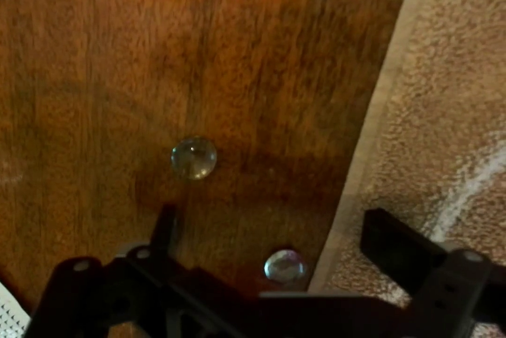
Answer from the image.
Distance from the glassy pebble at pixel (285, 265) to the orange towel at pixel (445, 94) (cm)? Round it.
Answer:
10cm
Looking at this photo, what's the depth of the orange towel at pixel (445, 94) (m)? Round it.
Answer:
0.14m
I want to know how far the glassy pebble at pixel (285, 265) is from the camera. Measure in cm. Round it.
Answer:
16cm
